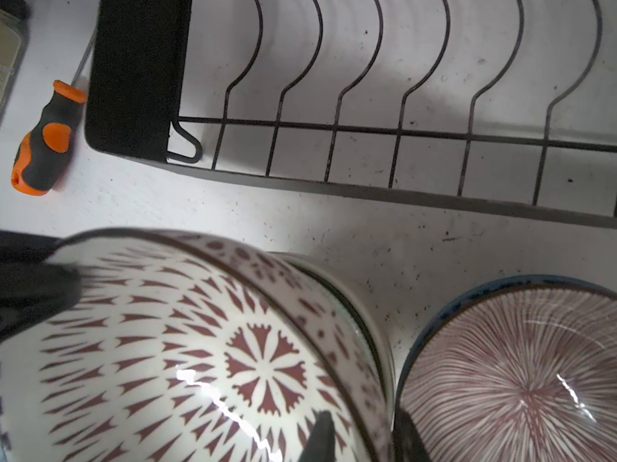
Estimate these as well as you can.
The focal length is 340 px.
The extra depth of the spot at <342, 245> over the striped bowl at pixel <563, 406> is 62 millimeters.
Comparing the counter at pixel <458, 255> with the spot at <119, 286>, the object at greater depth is the counter at pixel <458, 255>.
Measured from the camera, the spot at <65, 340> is 115 millimeters away.
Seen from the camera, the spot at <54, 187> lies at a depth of 301 millimeters.
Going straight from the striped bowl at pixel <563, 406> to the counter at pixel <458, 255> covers 83 millimeters.
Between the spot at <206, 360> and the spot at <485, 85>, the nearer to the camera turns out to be the spot at <206, 360>.
